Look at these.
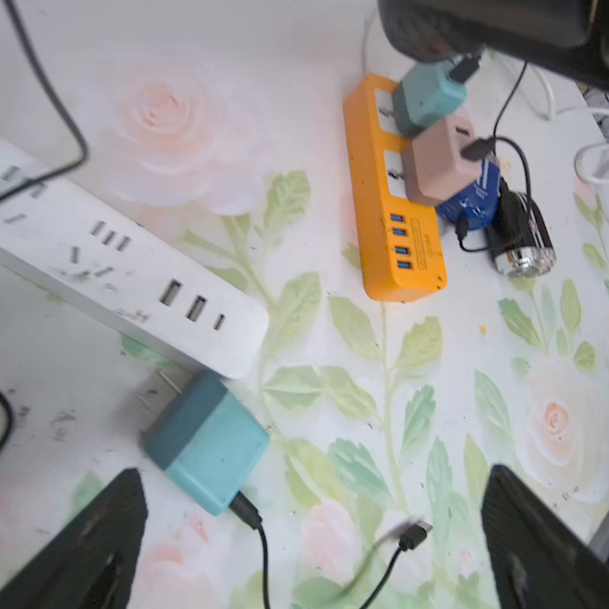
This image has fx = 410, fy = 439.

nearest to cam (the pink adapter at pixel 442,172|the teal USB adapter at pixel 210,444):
the teal USB adapter
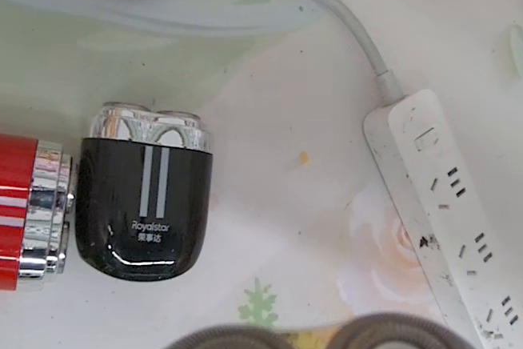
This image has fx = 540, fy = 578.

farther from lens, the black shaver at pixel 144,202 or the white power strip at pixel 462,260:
the white power strip
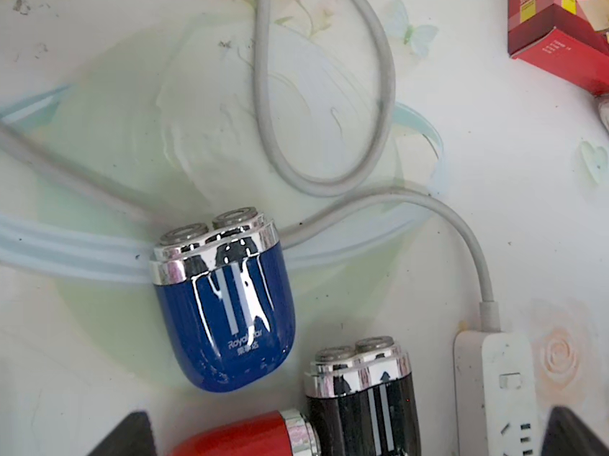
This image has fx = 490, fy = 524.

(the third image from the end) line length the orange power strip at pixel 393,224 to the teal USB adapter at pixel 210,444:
0.170 metres
